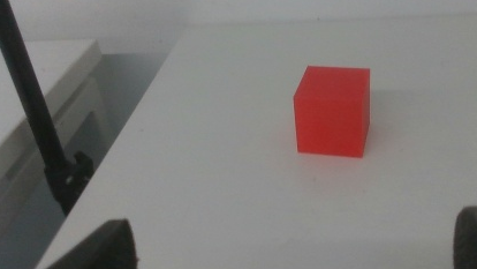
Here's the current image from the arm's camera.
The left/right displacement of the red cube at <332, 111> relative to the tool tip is 3 centimeters right.
